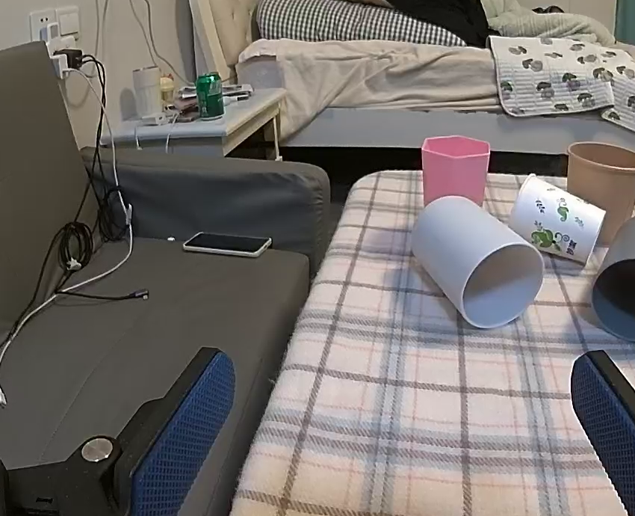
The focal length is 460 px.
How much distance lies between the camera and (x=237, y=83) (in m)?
1.573

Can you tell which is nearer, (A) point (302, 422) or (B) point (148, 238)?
(A) point (302, 422)

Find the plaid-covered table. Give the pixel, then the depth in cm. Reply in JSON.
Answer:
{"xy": [455, 465], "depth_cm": 22.5}

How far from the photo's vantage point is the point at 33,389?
554 millimetres

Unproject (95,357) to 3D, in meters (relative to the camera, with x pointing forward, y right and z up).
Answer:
(0.616, -0.332, -0.147)

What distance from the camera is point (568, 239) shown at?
0.364 m

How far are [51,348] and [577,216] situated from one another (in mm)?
730

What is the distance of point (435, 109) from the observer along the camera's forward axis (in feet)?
4.628

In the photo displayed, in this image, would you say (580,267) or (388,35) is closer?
(580,267)

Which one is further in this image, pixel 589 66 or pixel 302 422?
pixel 589 66

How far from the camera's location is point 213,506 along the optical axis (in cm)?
42.3

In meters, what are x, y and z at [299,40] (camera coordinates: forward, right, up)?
(1.538, -0.089, 0.777)

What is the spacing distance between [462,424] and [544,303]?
146 mm

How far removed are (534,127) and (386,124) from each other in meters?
0.500

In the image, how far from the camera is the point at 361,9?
1537mm

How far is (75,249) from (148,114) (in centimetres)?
51.0

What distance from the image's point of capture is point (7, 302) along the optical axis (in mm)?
655

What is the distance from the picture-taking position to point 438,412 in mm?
261
